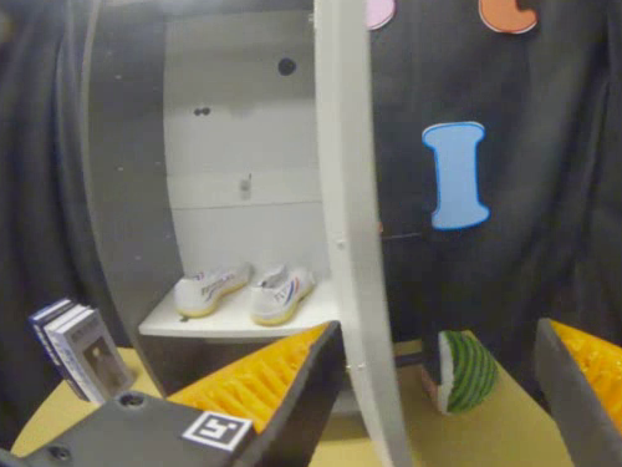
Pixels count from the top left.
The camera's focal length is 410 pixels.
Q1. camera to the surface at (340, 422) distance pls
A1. 75.4 centimetres

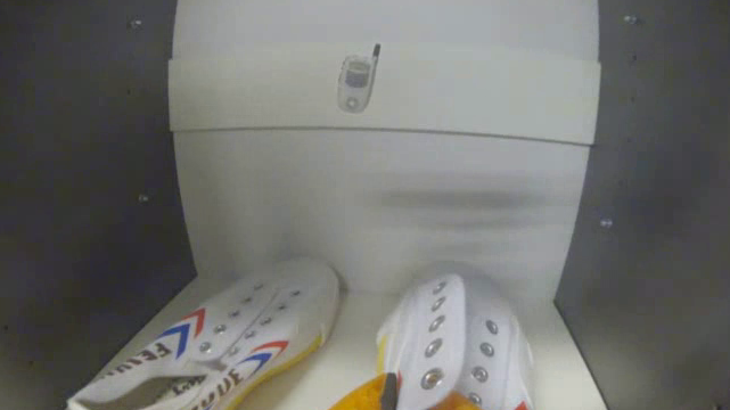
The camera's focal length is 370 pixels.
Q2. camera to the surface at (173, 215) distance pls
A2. 30.7 centimetres

